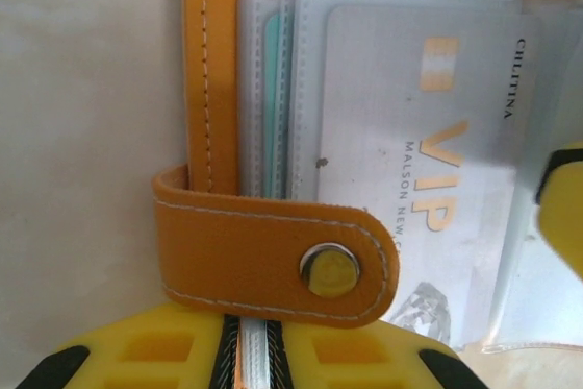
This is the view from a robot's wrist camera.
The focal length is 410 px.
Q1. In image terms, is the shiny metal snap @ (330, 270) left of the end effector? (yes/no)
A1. No

